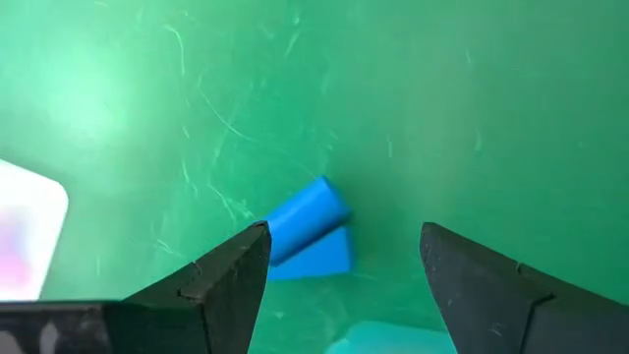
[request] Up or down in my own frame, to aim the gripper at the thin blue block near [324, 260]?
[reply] down
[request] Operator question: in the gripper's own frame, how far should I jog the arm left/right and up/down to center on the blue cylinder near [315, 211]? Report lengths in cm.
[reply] left: 1.1 cm, then down: 2.9 cm
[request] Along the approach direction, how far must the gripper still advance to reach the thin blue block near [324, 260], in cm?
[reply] about 6.9 cm
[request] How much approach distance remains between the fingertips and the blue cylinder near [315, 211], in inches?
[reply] about 3.1 in
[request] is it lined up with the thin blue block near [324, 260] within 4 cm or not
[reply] no
